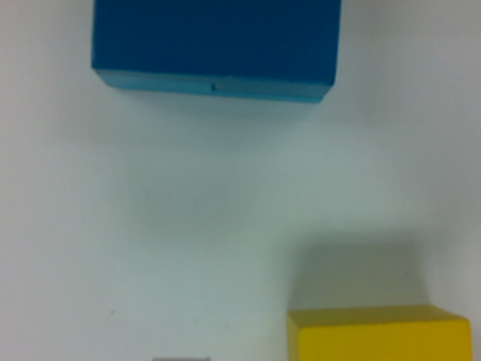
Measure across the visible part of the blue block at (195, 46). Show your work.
True size ≈ 6.4 cm
Endpoints: (92, 46), (336, 46)
Size in pixels = 336 - 92 = 244 px
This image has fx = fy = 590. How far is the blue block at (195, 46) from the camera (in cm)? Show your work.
Distance = focal length * true size / size in pixels = 590 * 6.4 / 244 = 15.5 cm
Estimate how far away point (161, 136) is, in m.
0.185
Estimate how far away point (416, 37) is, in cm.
18.8
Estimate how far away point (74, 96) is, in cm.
18.4
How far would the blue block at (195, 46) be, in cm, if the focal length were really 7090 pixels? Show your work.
Distance = focal length * true size / size in pixels = 7090 * 6.4 / 244 = 186.0 cm
